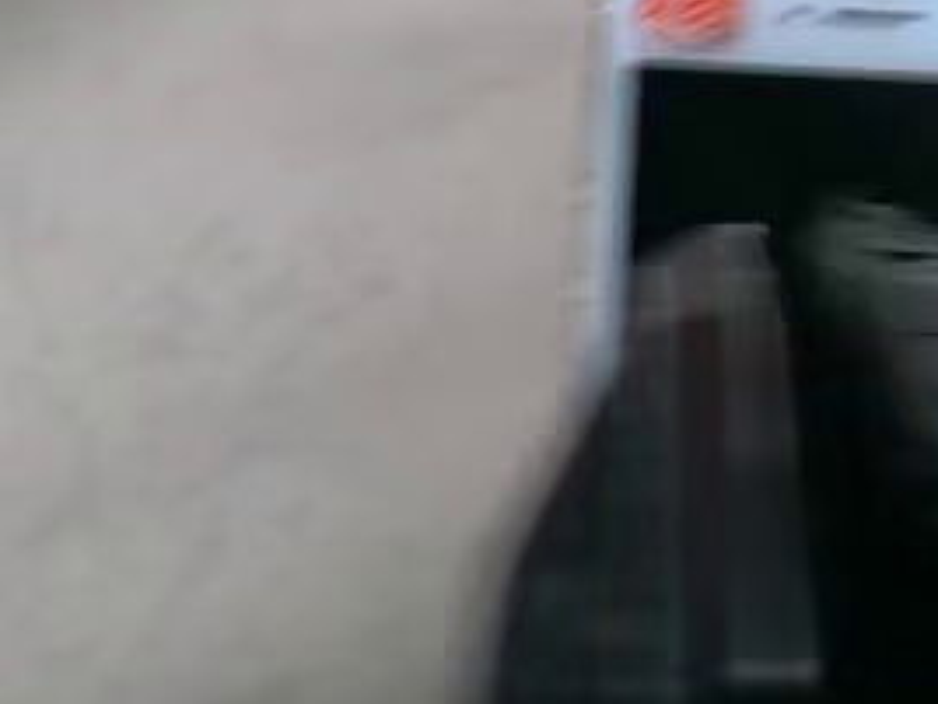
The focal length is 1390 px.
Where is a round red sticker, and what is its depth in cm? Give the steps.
Position in the image: (687, 5)
Edge pixels: (638, 5), (743, 5)
Span in pixels = 743 - 638 = 105 px
True span ≈ 1.0 cm
Depth = focal length · true span / span in pixels = 1390 · 1.0 / 105 = 13.2 cm
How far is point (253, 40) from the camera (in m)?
0.155
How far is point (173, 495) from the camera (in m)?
0.137
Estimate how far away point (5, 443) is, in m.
0.139
